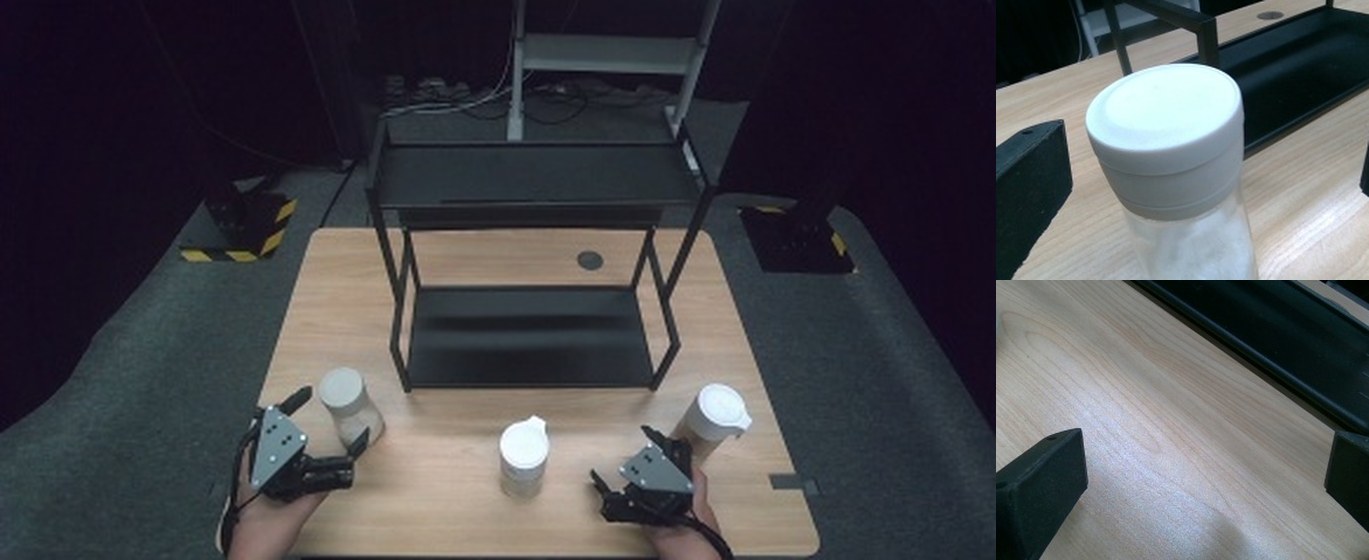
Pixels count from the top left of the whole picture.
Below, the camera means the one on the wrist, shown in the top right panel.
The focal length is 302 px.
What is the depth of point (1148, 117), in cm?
10.2
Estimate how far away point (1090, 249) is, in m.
0.218
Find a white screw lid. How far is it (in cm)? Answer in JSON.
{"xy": [1164, 117], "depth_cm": 10.1}
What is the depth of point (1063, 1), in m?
1.820
